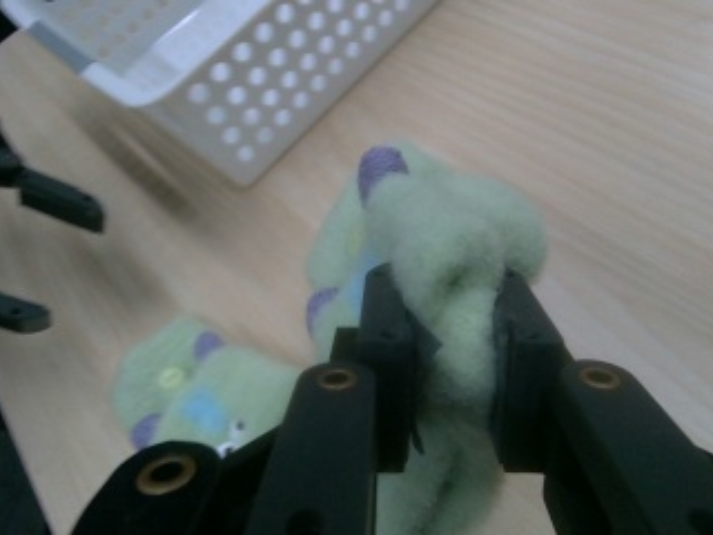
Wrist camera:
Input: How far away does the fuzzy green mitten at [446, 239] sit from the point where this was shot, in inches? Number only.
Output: 3.4
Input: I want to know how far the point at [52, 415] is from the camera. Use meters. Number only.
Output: 0.272
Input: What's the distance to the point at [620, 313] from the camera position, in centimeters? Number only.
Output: 19.6
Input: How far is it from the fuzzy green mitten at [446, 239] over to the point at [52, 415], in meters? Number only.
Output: 0.271
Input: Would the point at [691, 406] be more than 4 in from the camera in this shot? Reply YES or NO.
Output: YES
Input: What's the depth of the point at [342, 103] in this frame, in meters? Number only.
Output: 0.306
